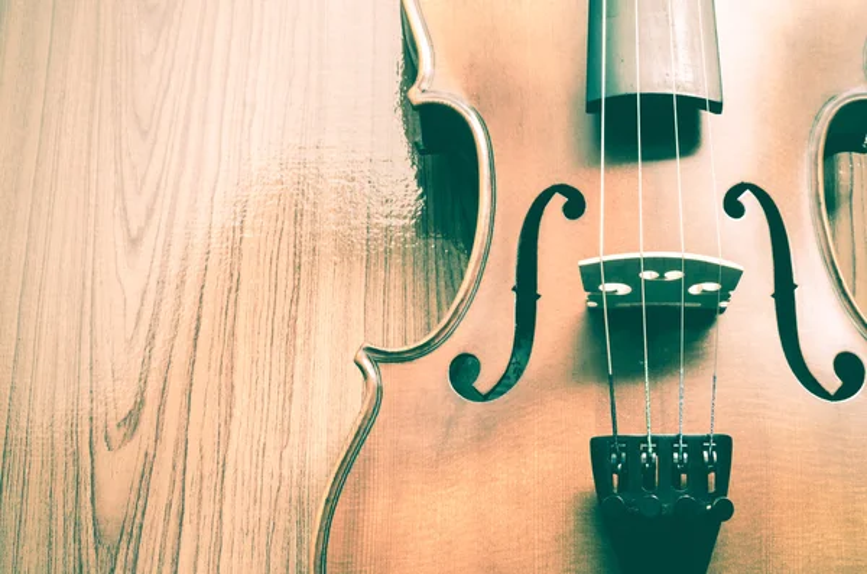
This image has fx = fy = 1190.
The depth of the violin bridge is 32.8 centimeters.
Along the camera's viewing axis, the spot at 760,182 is 35.3 centimeters out.
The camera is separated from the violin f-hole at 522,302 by 34.0 centimeters.
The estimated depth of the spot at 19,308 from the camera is 43.5 centimeters.
